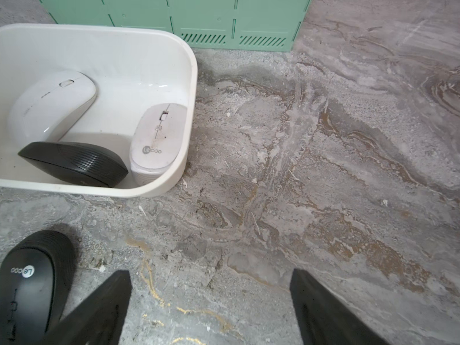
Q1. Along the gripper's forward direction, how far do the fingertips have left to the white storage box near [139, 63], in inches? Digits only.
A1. 7.7

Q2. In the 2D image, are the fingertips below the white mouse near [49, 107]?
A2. yes

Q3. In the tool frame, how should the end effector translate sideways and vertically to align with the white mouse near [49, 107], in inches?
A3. left: 7.5; up: 1.9

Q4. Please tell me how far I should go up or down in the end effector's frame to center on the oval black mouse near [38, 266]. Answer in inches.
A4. down: 2.5

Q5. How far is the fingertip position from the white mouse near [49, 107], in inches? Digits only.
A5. 10.1

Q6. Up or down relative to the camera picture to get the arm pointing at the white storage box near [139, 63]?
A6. up

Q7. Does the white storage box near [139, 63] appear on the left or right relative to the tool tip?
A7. left

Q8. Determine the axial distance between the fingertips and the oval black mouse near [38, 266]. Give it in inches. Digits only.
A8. 2.2

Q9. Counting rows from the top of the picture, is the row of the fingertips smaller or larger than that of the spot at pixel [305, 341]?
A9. smaller

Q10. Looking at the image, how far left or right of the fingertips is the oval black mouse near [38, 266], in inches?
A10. left: 6.3

